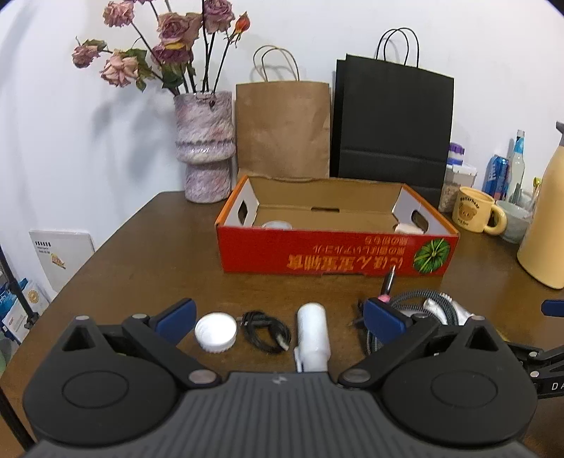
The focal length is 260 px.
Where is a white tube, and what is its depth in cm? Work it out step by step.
Pixel: (312, 335)
Endpoints: (297, 337), (329, 337)
Size in pixels = 329 - 297 = 32 px
Physical size ≈ 2.9 cm
Depth = focal length × physical size / size in pixels = 260 × 2.9 / 32 = 23.6 cm
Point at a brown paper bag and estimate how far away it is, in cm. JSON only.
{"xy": [282, 130], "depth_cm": 53.4}
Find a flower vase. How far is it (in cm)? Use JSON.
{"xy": [204, 141], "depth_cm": 48.8}
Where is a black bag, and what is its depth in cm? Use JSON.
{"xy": [391, 123], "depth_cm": 47.1}
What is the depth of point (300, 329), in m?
0.239
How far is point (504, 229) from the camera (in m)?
0.426
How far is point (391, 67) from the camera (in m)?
0.418
